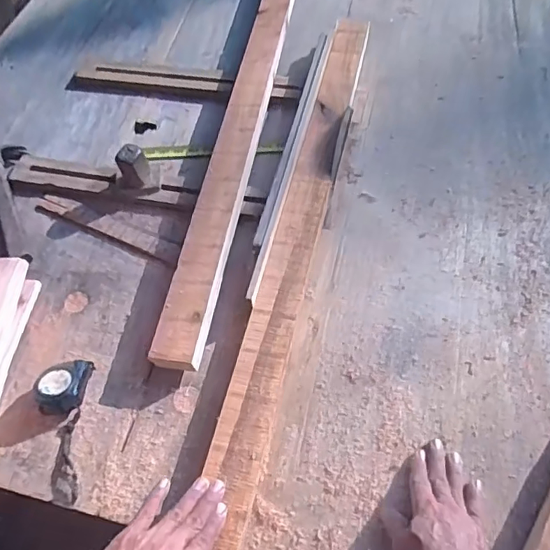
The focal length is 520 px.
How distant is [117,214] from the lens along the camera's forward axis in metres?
0.83

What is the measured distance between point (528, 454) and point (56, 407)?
22.05 inches

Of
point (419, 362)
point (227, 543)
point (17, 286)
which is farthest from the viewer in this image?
point (17, 286)

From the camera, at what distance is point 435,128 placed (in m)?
0.89

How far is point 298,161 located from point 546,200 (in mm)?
382

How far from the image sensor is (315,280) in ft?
2.41

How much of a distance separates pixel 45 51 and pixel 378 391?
39.41 inches

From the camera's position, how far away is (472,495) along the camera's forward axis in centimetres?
56.0

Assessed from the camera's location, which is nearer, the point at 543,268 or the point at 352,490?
the point at 352,490

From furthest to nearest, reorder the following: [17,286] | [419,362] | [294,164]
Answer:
1. [294,164]
2. [17,286]
3. [419,362]

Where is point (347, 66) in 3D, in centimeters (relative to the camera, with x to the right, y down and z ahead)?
(13.4, -38.2, 94.5)

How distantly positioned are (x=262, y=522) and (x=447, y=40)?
0.96 metres

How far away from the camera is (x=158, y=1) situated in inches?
47.10

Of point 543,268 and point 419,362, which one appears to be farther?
point 543,268

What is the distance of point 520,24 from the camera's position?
1044 millimetres

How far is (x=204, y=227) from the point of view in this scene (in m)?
0.74

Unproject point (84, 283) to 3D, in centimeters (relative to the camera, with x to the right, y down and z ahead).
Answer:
(-28.3, 1.2, 76.8)

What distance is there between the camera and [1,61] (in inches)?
43.85

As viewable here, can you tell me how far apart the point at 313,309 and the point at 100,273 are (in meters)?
0.33

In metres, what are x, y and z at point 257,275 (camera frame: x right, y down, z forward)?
(-0.024, 0.000, 0.693)

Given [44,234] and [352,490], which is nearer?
[352,490]

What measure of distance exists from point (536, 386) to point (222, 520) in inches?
15.91

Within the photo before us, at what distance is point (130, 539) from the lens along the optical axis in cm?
48.4
